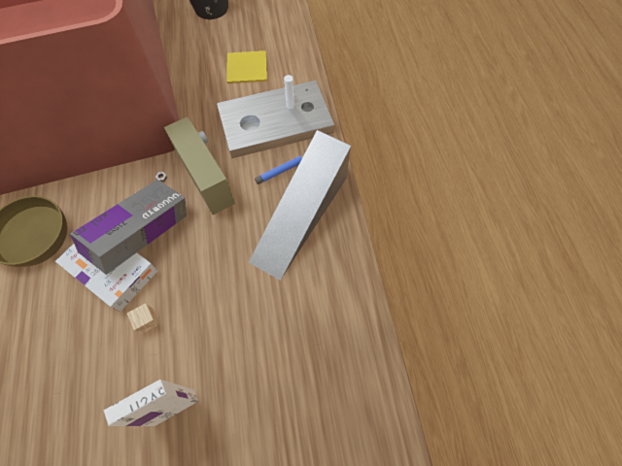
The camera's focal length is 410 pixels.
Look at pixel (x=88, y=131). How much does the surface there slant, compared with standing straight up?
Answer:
0 degrees
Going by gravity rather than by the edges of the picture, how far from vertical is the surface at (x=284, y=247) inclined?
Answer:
67 degrees
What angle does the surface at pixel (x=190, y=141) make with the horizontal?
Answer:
0 degrees
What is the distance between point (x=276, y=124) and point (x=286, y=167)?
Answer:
7 cm
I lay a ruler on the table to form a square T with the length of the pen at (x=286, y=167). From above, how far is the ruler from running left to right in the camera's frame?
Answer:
61 degrees
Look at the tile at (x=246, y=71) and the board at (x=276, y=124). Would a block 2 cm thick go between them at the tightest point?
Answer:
yes
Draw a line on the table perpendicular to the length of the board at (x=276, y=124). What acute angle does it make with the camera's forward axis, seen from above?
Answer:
17 degrees
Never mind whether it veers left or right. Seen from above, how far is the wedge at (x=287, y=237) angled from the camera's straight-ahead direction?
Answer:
32 degrees
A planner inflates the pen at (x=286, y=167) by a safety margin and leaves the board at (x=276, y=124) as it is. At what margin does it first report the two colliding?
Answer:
3 cm
